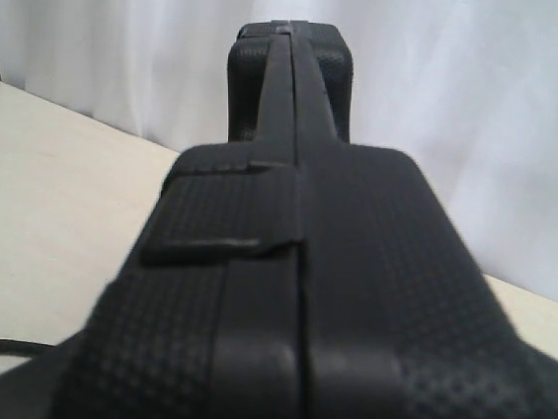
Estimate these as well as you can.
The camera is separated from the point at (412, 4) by forty-five centimetres.
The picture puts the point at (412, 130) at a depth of fifty centimetres.
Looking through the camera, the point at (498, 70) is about forty-four centimetres away.
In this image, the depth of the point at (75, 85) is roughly sixty-five centimetres.
